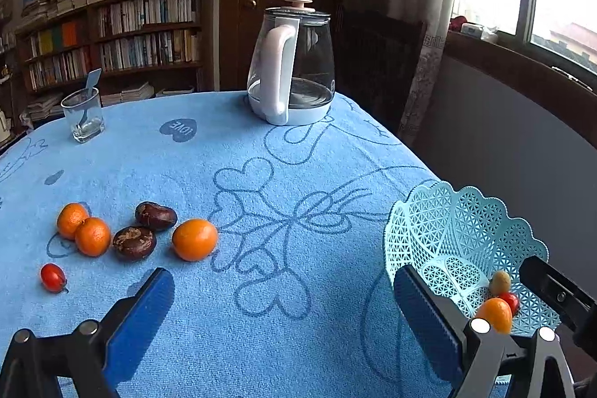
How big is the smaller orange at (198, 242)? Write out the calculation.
Actual size ≈ 3.5 cm
Endpoints: (180, 224), (209, 253)
Size in the image = √((209 - 180)² + (253 - 224)²) = 41 px
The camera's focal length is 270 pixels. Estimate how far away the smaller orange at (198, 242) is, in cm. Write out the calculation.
Distance from the camera = focal length · actual size / size in the image = 270 · 3.5 / 41 = 23.0 cm
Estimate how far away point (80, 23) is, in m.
1.22
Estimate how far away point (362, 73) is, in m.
1.21
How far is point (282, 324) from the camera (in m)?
0.20
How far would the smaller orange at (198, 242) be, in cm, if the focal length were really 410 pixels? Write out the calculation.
Distance from the camera = focal length · actual size / size in the image = 410 · 3.5 / 41 = 35.0 cm
